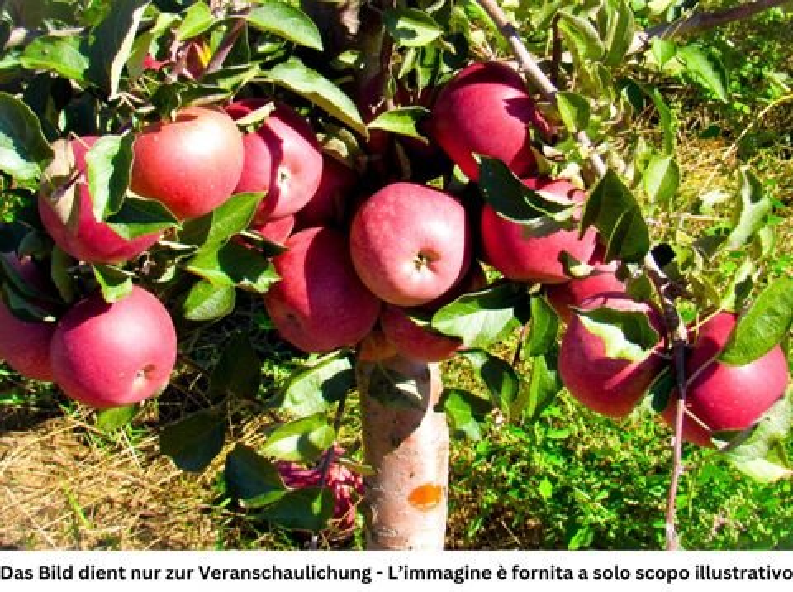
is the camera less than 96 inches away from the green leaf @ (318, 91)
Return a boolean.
true

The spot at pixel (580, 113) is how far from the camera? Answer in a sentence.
The spot at pixel (580, 113) lies at roughly 40.5 inches from the camera.

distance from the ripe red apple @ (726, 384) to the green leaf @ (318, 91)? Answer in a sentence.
As the crow flies, the ripe red apple @ (726, 384) to the green leaf @ (318, 91) is 12.3 inches.

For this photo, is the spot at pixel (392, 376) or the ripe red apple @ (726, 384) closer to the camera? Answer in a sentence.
Comparing how far the spot at pixel (392, 376) and the ripe red apple @ (726, 384) are from the camera, the nearer is the ripe red apple @ (726, 384).

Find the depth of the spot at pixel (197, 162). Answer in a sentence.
The distance between the camera and the spot at pixel (197, 162) comes out to 39.5 inches.

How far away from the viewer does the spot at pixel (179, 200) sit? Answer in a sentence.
The spot at pixel (179, 200) is at a depth of 40.1 inches.

